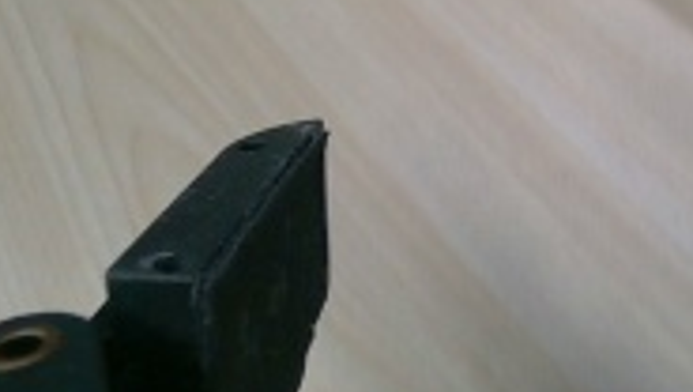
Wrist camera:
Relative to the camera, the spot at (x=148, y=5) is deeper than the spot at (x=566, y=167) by 0.060 m.
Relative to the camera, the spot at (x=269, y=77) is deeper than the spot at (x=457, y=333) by 0.044 m.
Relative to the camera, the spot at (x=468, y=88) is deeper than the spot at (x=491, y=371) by 0.031 m.
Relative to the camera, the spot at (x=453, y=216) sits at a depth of 0.165 m.
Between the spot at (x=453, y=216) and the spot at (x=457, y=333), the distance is 0.024 m.
